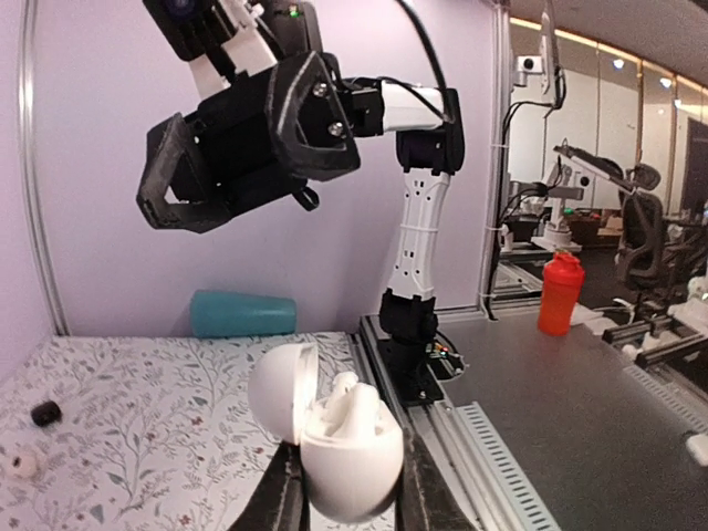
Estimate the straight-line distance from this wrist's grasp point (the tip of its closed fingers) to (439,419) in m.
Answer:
0.467

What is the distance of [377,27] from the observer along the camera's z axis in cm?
64.6

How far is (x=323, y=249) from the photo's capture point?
77.4cm

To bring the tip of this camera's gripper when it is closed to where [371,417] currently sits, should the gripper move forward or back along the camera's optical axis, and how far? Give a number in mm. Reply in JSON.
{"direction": "back", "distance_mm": 18}

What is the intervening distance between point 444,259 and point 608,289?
2.777 meters

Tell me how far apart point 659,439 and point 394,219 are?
0.645 meters

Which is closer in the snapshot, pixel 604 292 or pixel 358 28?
pixel 358 28

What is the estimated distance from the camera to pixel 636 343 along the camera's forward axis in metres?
0.639

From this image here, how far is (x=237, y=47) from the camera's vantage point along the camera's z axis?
0.182m

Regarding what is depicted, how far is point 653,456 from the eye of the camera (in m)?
0.364

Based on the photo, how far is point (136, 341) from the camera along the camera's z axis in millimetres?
699

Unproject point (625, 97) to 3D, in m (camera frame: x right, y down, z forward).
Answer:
(3.515, -2.084, 3.635)

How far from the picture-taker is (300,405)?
79 millimetres

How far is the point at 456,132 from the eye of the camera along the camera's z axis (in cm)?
50.1

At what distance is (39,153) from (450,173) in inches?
33.05

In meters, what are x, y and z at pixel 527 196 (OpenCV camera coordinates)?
(0.389, -0.142, 0.763)

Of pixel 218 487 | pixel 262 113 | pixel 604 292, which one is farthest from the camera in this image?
pixel 604 292

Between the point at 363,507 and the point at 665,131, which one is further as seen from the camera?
the point at 665,131

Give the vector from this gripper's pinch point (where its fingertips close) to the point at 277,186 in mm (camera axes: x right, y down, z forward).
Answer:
(-41, -93, 109)

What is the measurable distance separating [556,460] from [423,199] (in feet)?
1.362

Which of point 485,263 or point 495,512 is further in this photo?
point 485,263

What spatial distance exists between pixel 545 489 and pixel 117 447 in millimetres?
567

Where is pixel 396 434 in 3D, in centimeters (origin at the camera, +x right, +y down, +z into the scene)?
(1.0, 3.7, 7.4)

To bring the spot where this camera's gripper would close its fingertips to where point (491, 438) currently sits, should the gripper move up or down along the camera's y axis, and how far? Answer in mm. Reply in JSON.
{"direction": "down", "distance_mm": 194}

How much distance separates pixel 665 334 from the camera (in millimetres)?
660

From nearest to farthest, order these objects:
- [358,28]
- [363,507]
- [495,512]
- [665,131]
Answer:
[363,507], [495,512], [358,28], [665,131]
